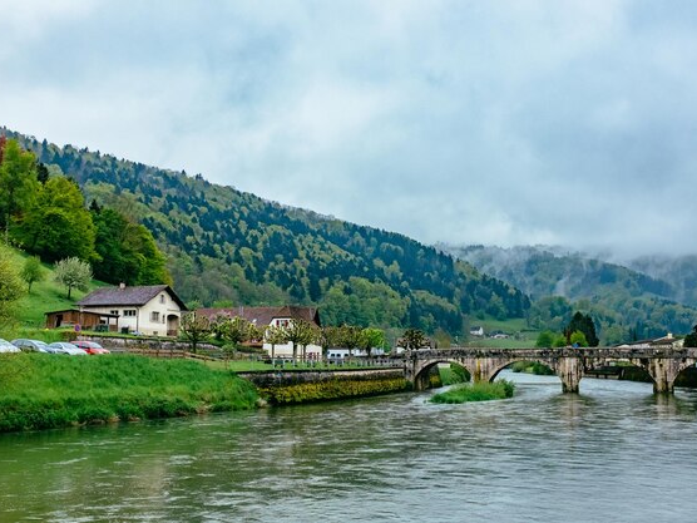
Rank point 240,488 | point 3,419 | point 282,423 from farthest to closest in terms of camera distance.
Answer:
point 282,423
point 3,419
point 240,488

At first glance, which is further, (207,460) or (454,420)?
(454,420)

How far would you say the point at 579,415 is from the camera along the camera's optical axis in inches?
2273

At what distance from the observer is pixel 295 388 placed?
67.9 m

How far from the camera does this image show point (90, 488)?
26.9m

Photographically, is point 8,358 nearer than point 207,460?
No

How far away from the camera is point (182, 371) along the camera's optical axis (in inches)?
2388

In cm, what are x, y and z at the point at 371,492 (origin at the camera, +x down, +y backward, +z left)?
(880, -2660, -89)

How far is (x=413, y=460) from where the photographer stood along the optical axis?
3407 centimetres

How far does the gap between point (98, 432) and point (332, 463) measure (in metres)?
18.1

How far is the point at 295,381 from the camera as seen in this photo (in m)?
68.2

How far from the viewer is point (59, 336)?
70.3 meters

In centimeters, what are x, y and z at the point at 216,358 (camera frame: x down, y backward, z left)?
(1055, -7646, 1444)

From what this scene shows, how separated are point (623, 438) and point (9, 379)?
37.4 meters

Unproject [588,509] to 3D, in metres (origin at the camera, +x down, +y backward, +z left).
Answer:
(8.45, -23.59, -8.17)

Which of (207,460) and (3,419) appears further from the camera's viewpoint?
(3,419)

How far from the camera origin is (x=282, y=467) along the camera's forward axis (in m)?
31.9

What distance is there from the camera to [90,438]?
40.7 meters

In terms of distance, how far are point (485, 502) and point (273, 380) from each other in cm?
4260

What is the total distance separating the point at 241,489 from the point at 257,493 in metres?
1.01

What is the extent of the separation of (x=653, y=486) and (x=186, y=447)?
2328 cm

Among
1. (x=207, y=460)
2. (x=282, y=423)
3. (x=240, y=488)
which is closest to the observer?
(x=240, y=488)

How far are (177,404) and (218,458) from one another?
21.2 metres
